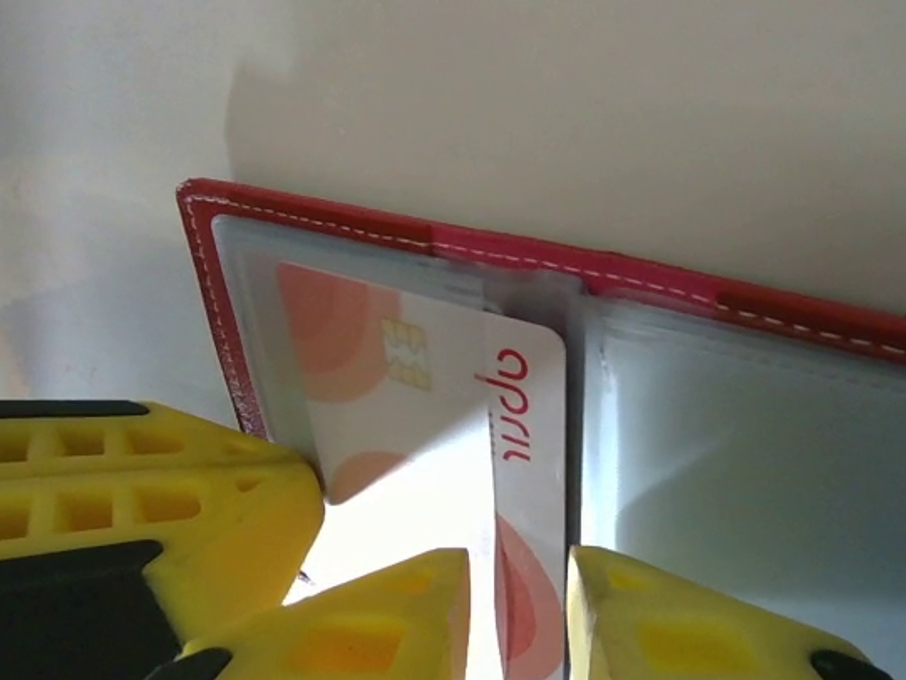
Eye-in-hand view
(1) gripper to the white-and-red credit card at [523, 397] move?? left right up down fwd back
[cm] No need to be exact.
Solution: 0 centimetres to the right, 2 centimetres up and 1 centimetre forward in the gripper frame.
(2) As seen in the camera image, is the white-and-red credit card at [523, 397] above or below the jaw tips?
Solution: In the camera image, the white-and-red credit card at [523, 397] is above the jaw tips.
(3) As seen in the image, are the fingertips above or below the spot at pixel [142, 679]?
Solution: In the image, the fingertips are above the spot at pixel [142, 679].
